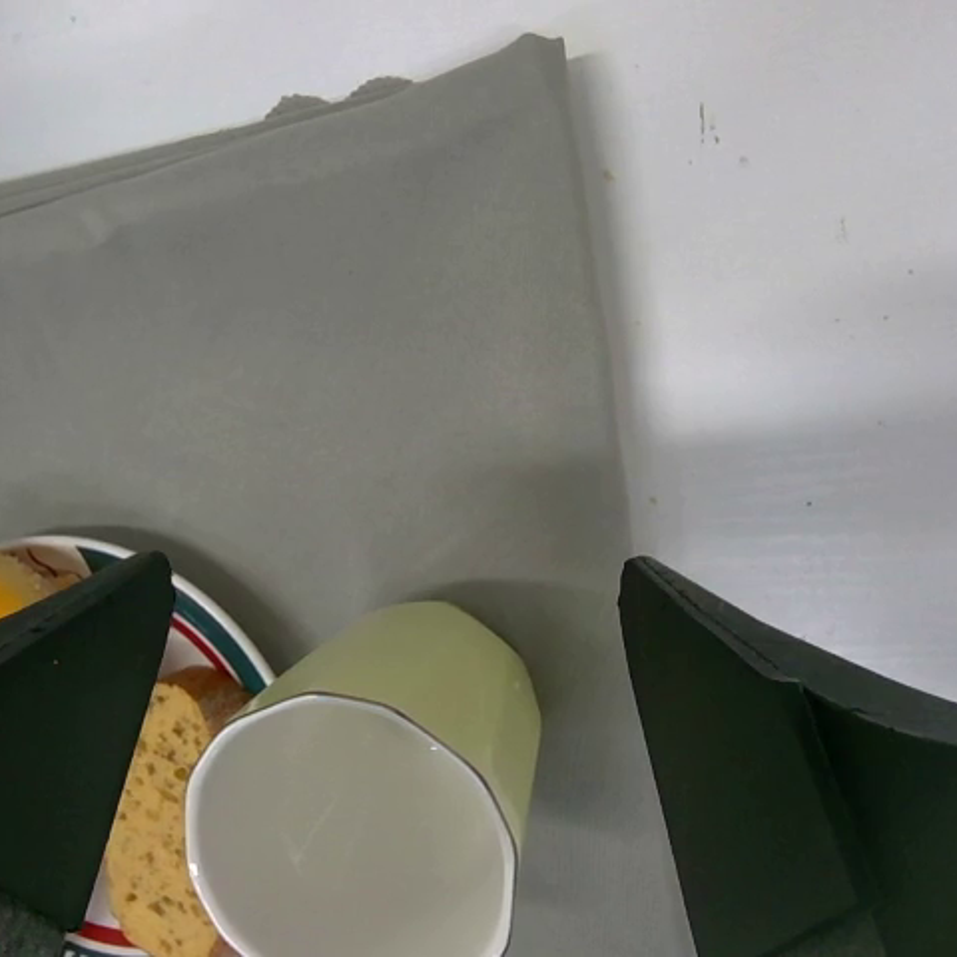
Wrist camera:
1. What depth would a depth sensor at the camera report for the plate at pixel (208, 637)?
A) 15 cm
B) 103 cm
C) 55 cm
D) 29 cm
D)
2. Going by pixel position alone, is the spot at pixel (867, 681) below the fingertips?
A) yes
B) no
A)
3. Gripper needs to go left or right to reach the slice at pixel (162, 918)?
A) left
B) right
A)
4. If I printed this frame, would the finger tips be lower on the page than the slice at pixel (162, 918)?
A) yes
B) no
B)
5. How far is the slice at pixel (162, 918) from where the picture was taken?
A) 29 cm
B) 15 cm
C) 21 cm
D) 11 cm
A)
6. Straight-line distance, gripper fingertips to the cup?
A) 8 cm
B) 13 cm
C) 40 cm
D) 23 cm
A)
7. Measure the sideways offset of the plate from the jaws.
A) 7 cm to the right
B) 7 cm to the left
B)
